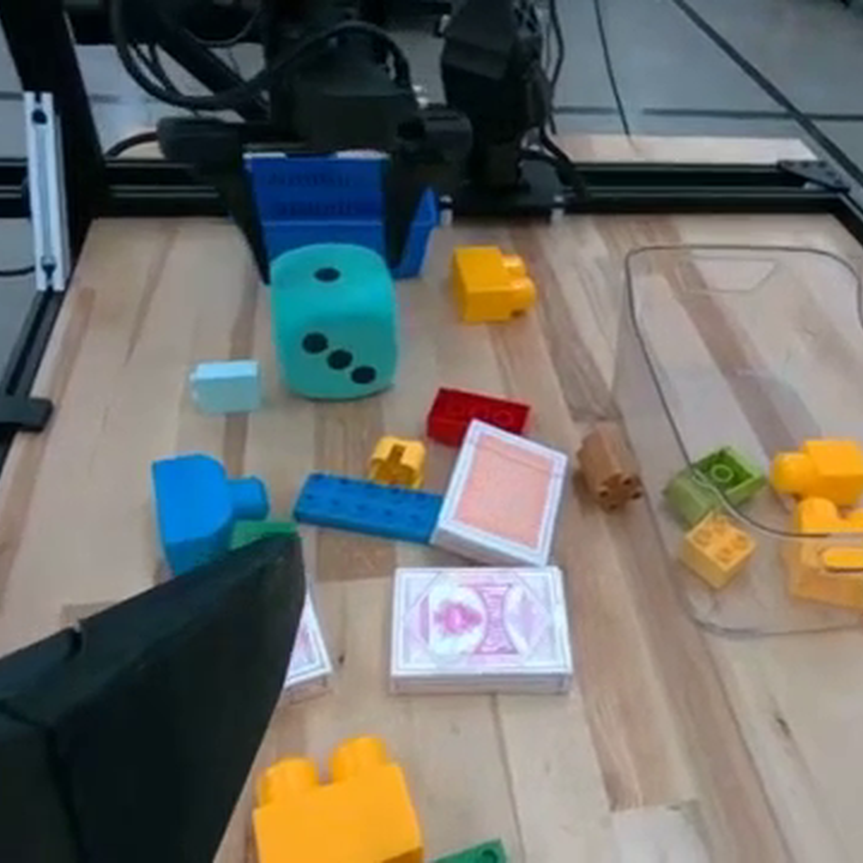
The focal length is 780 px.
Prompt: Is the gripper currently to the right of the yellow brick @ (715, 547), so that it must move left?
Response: no

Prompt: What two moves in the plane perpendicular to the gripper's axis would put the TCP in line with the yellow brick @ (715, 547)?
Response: right 3.7 in / down 5.9 in

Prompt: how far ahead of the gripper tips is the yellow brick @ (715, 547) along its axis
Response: approximately 10.8 in

